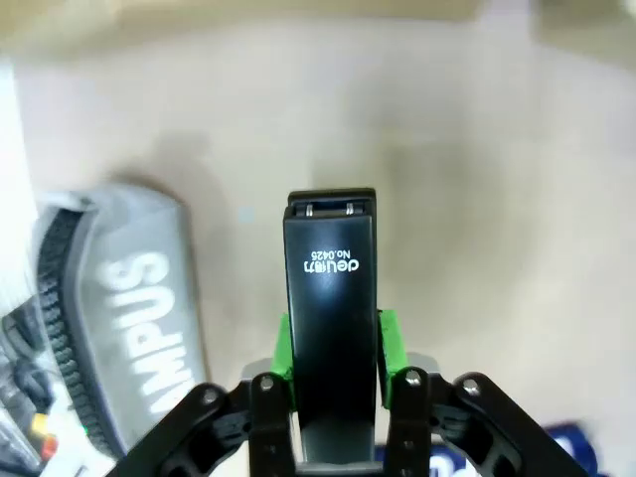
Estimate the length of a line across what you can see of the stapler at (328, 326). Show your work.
Actual span ≈ 2.7 cm
Endpoints: (289, 327), (377, 325)
Span in pixels = √((377 - 289)² + (327 - 325)²) = 88 px
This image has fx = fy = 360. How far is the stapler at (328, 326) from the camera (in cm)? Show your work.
Distance from the camera = focal length × actual span / span in pixels = 360 × 2.7 / 88 = 11.0 cm
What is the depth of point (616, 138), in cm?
14.6
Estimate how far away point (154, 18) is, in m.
0.16
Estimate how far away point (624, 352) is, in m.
0.20
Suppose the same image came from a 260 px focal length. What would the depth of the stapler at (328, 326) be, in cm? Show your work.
Distance from the camera = focal length × actual span / span in pixels = 260 × 2.7 / 88 = 8.0 cm
